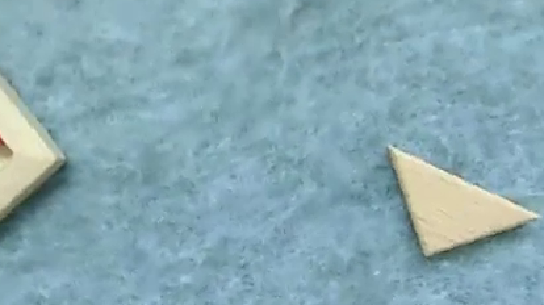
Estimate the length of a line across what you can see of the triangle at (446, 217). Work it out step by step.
Actual size: about 2.4 cm
Opposite edges: (429, 255), (463, 180)
Size in pixels = sqrt((463 - 429)^2 + (255 - 180)^2) = 82 px
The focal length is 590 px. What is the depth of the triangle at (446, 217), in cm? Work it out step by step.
Distance from the camera = focal length * actual size / size in pixels = 590 * 2.4 / 82 = 17.3 cm
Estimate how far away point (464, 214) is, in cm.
17.1
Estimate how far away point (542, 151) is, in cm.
17.5
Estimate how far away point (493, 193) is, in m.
0.178
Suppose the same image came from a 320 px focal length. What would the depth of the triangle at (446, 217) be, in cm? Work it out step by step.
Distance from the camera = focal length * actual size / size in pixels = 320 * 2.4 / 82 = 9.4 cm
